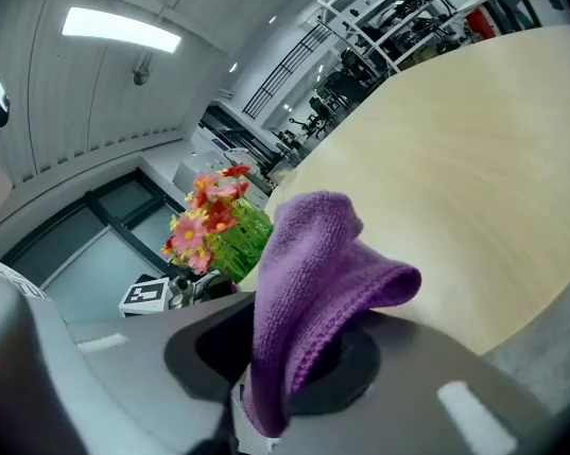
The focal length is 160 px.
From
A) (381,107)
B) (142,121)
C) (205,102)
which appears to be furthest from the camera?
(205,102)

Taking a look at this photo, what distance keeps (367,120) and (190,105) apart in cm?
346.4

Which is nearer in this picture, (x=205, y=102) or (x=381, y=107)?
(x=381, y=107)

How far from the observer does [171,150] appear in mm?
2375

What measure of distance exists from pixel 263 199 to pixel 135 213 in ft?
6.534

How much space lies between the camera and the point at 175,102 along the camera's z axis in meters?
1.943

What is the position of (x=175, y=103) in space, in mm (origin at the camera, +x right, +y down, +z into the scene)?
(-1910, -2160, 1964)

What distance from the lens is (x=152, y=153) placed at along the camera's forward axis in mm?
2009

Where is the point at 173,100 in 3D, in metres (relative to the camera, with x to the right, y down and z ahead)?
(-1.878, -2.137, 1.856)

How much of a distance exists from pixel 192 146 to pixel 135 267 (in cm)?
266.0

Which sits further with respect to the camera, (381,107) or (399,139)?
(381,107)

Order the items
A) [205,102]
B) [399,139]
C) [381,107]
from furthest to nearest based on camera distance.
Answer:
[205,102]
[381,107]
[399,139]

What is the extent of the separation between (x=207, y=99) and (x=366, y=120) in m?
3.280

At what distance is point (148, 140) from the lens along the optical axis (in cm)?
195.8

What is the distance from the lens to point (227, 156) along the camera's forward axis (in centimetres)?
317.4

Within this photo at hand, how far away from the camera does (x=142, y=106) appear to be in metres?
1.417

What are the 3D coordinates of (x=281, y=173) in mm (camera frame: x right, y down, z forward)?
(-14, -262, 747)

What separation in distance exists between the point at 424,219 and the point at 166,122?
3.632 m

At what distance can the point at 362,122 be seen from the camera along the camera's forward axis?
1.697 ft

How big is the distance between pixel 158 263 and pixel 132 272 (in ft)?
1.150

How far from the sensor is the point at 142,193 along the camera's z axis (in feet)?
6.717

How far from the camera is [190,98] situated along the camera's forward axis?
7.090 feet
